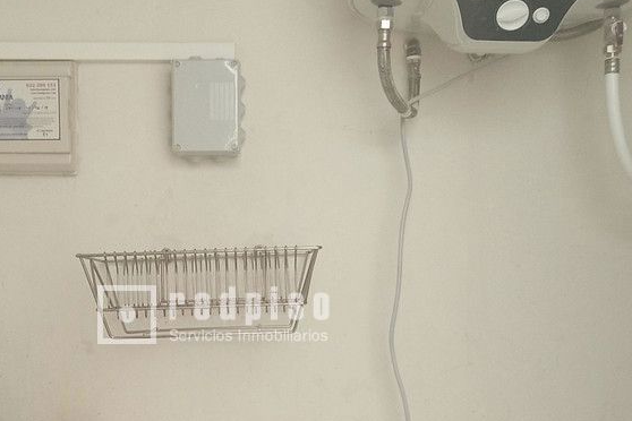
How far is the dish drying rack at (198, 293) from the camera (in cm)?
160.5
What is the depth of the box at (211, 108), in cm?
169.9
